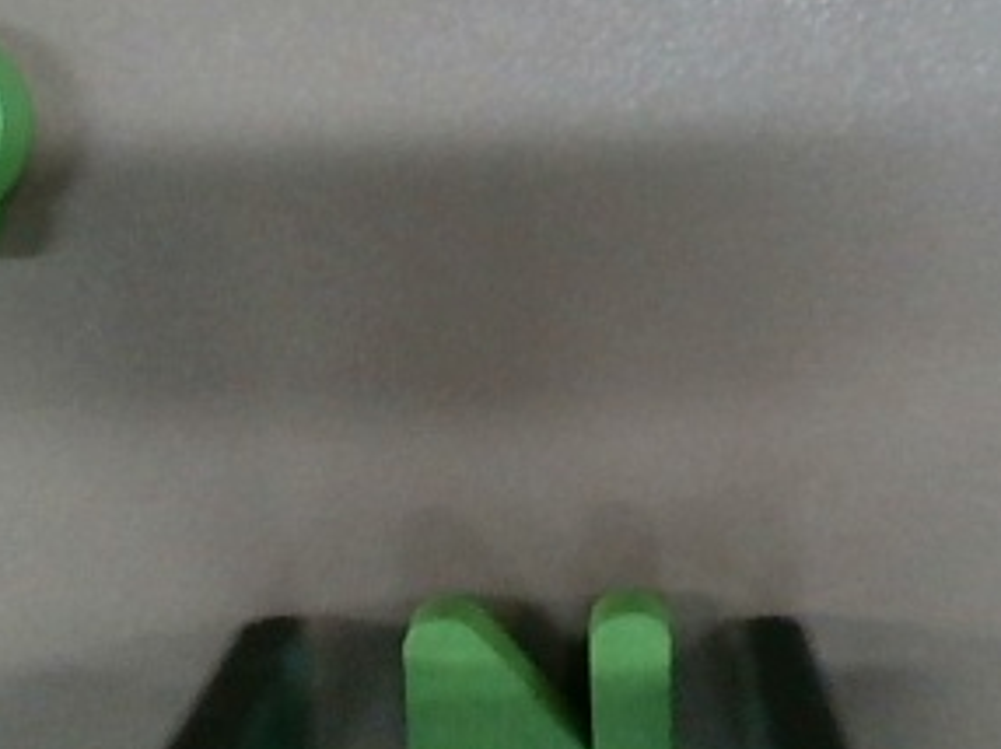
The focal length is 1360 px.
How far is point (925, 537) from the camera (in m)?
0.15
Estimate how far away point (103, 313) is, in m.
0.15
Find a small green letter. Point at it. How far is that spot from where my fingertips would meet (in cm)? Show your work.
Where the fingertips would meet: at (523, 684), depth: about 16.4 cm
Small green letter: at (477, 701), depth: about 14.6 cm
Forward = object depth - fingertip depth = 14.6 - 16.4 = -1.8 cm
Right of the fingertips: about -0.4 cm
Down from the fingertips: about -0.5 cm
Distance = sqrt(forward^2 + right^2 + down^2) = sqrt((-1.8)^2 + (-0.4)^2 + (-0.5)^2) = 1.9 cm
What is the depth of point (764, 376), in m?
0.15
